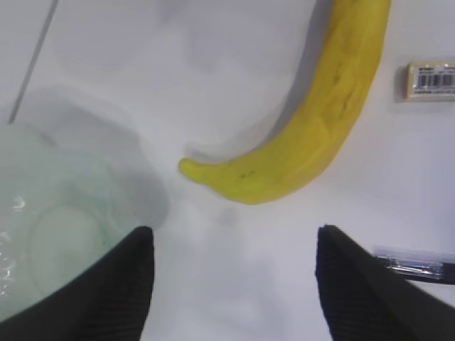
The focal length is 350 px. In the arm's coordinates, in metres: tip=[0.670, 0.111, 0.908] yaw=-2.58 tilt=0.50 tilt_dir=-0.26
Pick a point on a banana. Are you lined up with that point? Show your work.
Banana: pixel (275, 170)
Spot straight below the gripper: (298, 209)
Error right in the picture ≈ -0.009 m
Error up in the picture ≈ 0.028 m
Picture right, in the arm's axes = (cos(yaw), sin(yaw)) = (cos(-2.58), sin(-2.58)) = (-0.846, -0.533)
Picture up, in the arm's axes = (-sin(yaw), cos(yaw)) = (0.533, -0.846)
Move = error right × picture right + error up × picture up = -0.009 × (-0.846, -0.533) + 0.028 × (0.533, -0.846) = (0.023, -0.019) m
New position = tip + move = (0.670, 0.111) + (0.023, -0.019) = (0.693, 0.092) m
Distance to move = √(0.023² + (-0.019)²) = 0.030 m
Lined up (within 0.02 m)? 0.030 ≥ 0.02, so no
